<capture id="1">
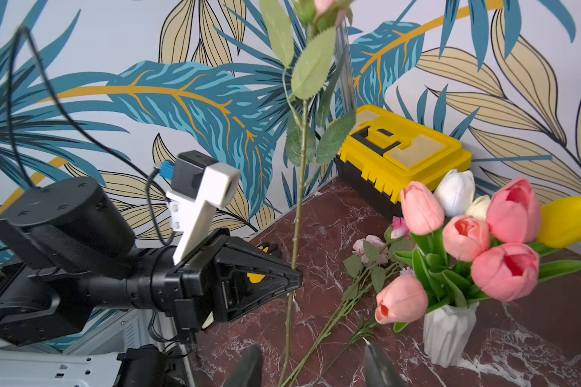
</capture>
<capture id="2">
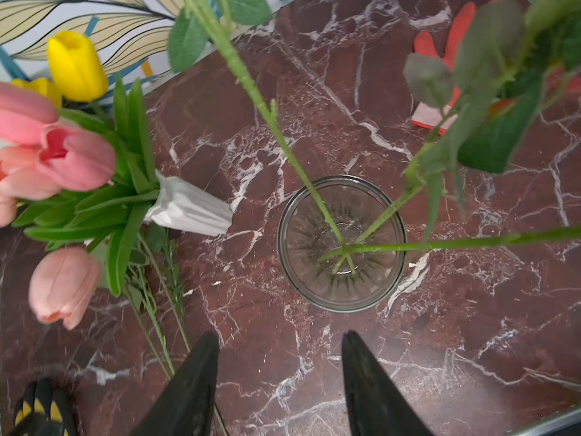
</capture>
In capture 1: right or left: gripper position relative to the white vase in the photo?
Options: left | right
left
